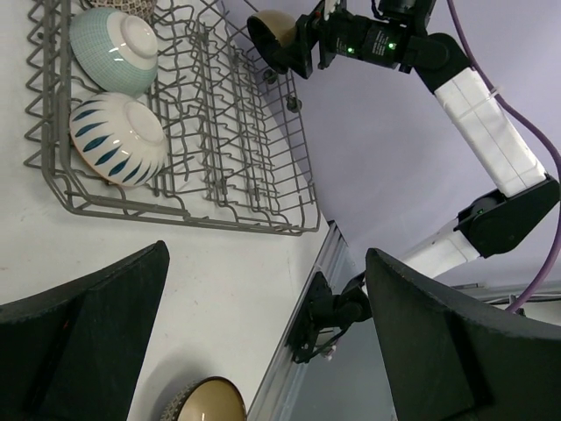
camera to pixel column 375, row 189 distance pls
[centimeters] 83.6 centimetres
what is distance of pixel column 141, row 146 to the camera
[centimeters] 37.3 centimetres
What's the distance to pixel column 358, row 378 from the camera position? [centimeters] 80.9 centimetres
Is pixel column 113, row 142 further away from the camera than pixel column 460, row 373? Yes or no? yes
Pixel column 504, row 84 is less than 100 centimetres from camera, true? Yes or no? yes
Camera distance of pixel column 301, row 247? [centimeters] 74.7 centimetres
